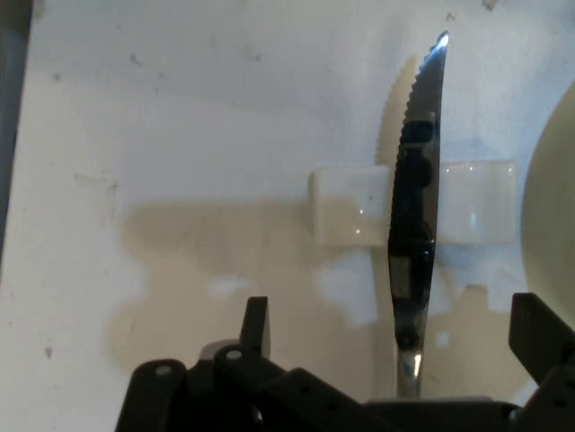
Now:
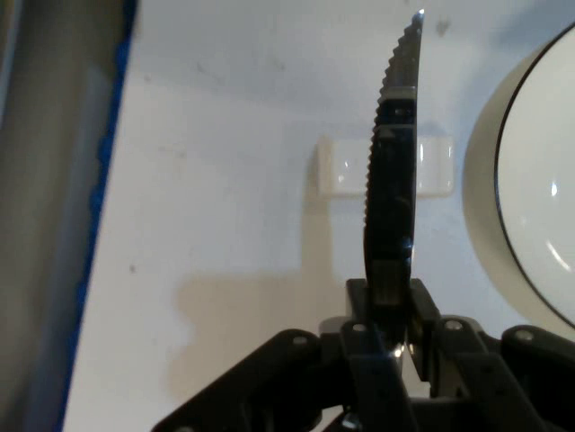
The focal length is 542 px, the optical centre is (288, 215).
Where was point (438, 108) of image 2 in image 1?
[486, 117]
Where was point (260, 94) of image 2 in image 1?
[226, 97]
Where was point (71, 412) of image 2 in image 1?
out of view
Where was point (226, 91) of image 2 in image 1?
[175, 93]
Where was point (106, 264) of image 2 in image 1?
[12, 346]
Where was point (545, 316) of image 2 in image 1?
out of view
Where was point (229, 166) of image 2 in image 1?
[184, 203]
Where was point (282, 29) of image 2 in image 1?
out of view
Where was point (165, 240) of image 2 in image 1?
[96, 311]
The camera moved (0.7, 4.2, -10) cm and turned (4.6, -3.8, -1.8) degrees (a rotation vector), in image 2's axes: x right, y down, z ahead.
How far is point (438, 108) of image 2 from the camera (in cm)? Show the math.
In image 1: (486, 117)
Lens distortion: small
Without the rotation = (486, 117) rotated by (-4.6, 3.8, 1.8) degrees = (528, 166)
Shift in x = 528 − 438 = 90 px
Pixels from centre = 528 − 288 = 240 px
Depth = (focal length × move right − pixels from centre × move ahead) / shift = (542 × 0.7 − 240 × (-10)) / 90 = (379.4 − (-2400)) / 90 = 2779.4 / 90 = 30.9 cm
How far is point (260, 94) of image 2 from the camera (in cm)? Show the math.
In image 1: (226, 97)
Lens distortion: small
Without the rotation = (226, 97) rotated by (-4.6, 3.8, 1.8) degrees = (266, 141)
Shift in y = 141 − 94 = 47 px
Pixels from centre = 141 − 215 = -74 px
Depth = (focal length × move down − pixels from centre × move ahead) / shift = (542 × 4.2 − (-74) × (-10)) / 47 = (2276.4 − 740) / 47 = 1536.4 / 47 = 32.7 cm
